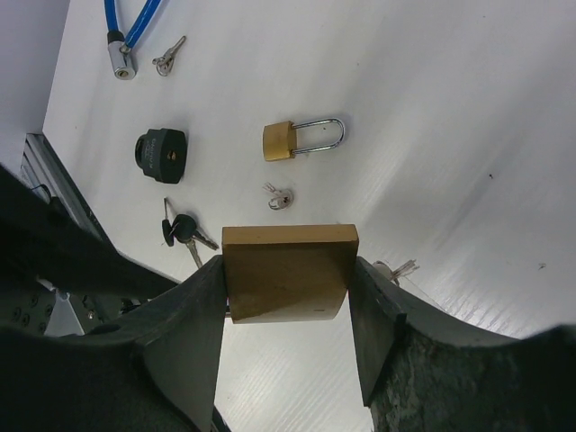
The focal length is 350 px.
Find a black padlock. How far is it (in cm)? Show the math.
Position in the image: (160, 152)
Endpoints: (161, 130), (161, 182)
Size in the image = 182 - 130 = 52 px
True size: about 5.4 cm
Distance from the camera = focal length * true size / size in the image = 350 * 5.4 / 52 = 36.3 cm
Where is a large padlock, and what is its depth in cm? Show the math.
Position in the image: (279, 139)
Endpoints: (301, 123), (306, 152)
Size in the image = sqrt((306 - 301)^2 + (152 - 123)^2) = 29 px
True size: about 2.4 cm
Distance from the camera = focal length * true size / size in the image = 350 * 2.4 / 29 = 29.0 cm
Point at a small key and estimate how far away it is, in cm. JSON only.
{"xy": [165, 62], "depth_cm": 39.4}
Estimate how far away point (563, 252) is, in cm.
18.2
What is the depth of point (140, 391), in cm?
6.1
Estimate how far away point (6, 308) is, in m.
0.16
